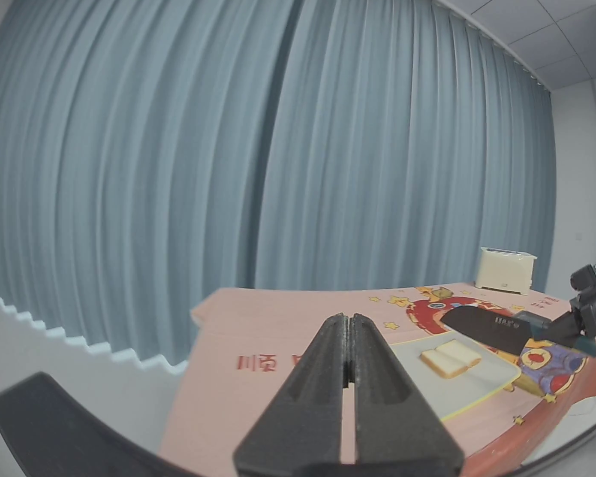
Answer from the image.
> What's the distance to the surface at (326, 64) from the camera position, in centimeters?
98 cm
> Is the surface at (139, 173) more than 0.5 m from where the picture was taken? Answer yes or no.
Yes
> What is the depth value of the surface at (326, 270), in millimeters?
1228 mm
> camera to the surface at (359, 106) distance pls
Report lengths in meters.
1.06 m
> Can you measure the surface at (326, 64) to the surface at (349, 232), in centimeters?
95 cm
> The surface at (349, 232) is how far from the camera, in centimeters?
120 cm
